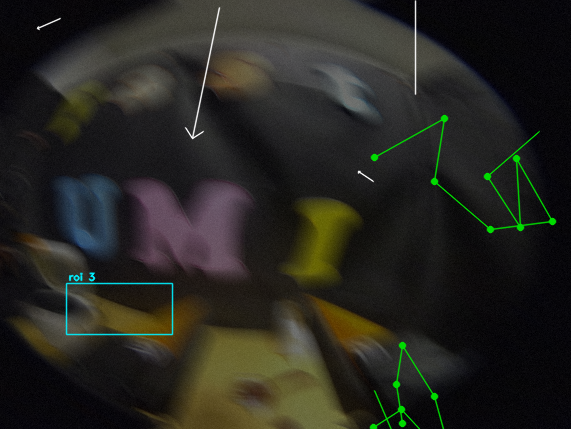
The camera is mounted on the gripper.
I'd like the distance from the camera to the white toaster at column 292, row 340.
0.452 m
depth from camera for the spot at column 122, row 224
0.444 m
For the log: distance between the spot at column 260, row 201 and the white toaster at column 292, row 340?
0.487 m
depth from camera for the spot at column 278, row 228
0.561 m
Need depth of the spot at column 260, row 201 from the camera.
0.538 m
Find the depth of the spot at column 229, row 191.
0.511 m
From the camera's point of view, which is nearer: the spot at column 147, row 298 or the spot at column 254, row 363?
The spot at column 254, row 363
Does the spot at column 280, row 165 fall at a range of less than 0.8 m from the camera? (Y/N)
Y
